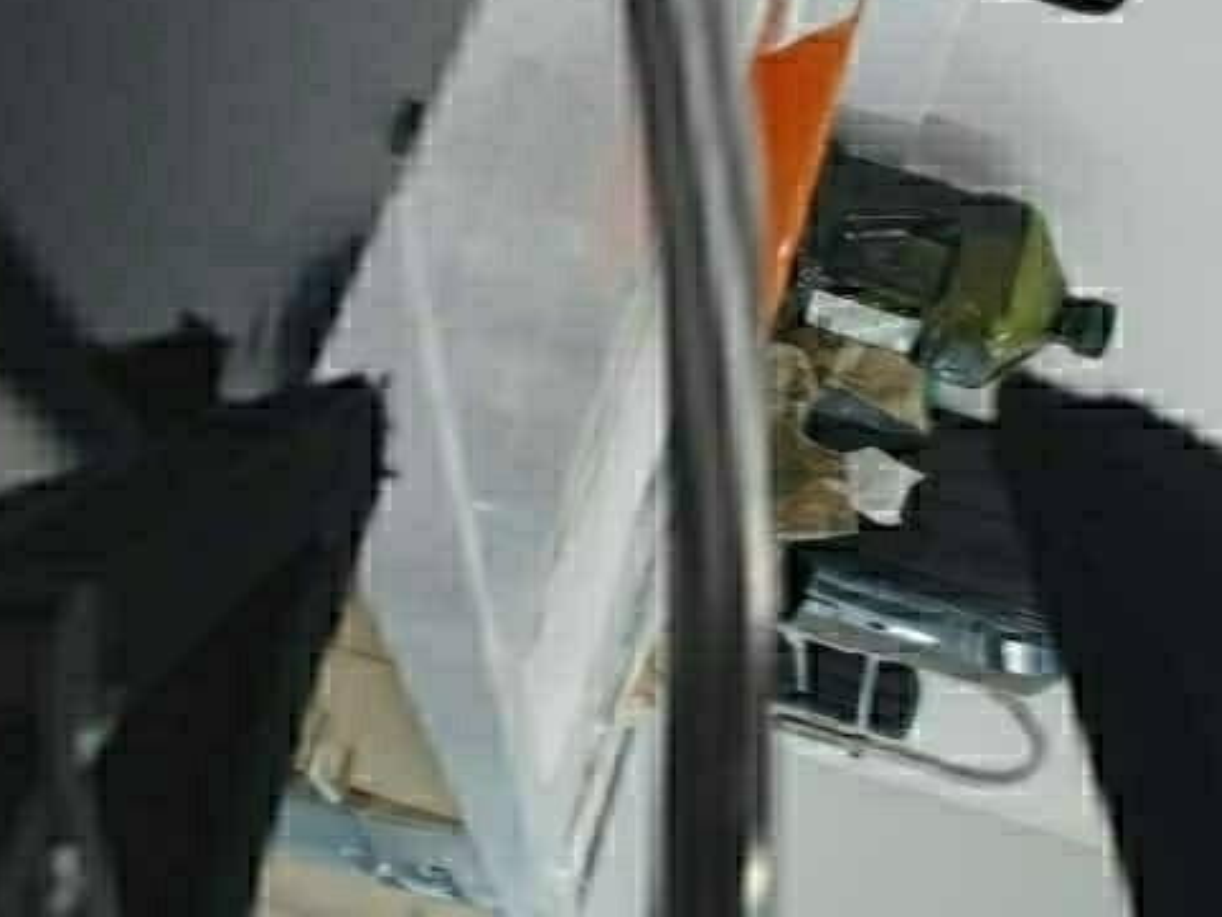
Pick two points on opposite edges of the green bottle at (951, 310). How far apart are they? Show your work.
Physical size ≈ 13.2 cm
Edge pixels: (933, 375), (983, 197)
Size in pixels = √((983 - 933)² + (375 - 197)²) = 185 px
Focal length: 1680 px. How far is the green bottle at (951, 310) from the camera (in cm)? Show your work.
Depth = focal length · physical size / size in pixels = 1680 · 13.2 / 185 = 119.9 cm
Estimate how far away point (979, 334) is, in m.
1.170
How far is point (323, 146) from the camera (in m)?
0.200
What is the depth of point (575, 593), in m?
0.668
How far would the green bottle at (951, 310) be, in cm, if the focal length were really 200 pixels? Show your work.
Depth = focal length · physical size / size in pixels = 200 · 13.2 / 185 = 14.3 cm
